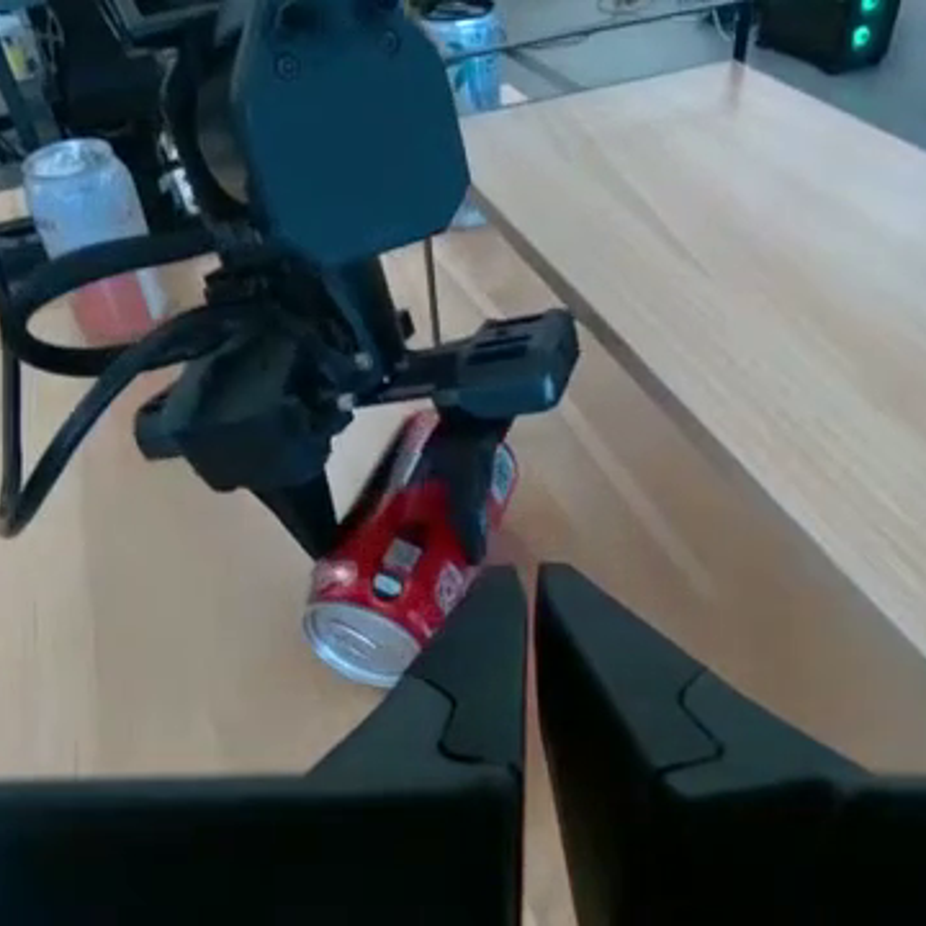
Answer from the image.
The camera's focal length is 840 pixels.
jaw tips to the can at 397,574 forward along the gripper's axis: 17.6 cm
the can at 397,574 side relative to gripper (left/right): left
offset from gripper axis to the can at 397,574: left: 2.7 cm, down: 9.1 cm
